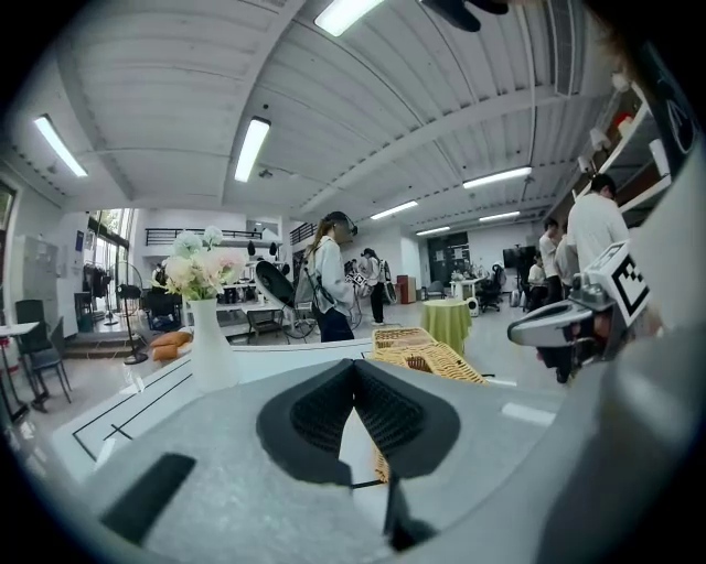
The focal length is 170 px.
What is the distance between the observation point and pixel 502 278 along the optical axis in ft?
13.17

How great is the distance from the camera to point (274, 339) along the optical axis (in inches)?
105.16

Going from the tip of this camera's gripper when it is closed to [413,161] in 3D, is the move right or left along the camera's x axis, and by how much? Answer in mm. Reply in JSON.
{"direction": "right", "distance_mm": 1024}

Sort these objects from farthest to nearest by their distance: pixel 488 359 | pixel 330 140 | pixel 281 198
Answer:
pixel 281 198, pixel 330 140, pixel 488 359

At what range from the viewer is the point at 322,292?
1.10 meters

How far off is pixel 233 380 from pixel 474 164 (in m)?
3.98

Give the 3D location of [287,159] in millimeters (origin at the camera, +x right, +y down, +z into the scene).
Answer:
(-1045, -1896, 2199)

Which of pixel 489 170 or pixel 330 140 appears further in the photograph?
pixel 489 170

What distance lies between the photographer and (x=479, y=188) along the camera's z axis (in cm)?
313.0

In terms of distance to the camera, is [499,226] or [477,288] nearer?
[477,288]

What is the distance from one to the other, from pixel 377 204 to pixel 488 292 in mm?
3711

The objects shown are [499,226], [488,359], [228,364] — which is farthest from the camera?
[499,226]

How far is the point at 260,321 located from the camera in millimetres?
2490

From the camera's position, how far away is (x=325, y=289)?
3.555 ft

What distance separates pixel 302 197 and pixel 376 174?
1752mm

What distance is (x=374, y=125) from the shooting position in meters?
1.69

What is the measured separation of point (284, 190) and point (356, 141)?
6.116 feet

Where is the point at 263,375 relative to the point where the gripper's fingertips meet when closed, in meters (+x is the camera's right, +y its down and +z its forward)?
(-0.230, 0.185, 0.236)

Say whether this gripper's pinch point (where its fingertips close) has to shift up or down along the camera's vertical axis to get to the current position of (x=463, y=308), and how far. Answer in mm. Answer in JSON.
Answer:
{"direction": "down", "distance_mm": 268}

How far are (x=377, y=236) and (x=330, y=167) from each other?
2872 millimetres

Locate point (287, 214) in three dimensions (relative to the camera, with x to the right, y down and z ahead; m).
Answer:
(-1.648, -1.610, 3.842)

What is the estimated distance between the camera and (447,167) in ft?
8.34

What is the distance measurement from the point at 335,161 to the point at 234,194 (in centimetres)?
225.6

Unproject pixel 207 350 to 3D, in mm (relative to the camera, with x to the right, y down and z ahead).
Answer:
(-290, 145, 253)

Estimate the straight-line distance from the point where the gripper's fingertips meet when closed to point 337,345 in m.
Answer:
0.48

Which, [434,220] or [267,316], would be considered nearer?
[267,316]

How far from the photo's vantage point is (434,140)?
1.89 metres
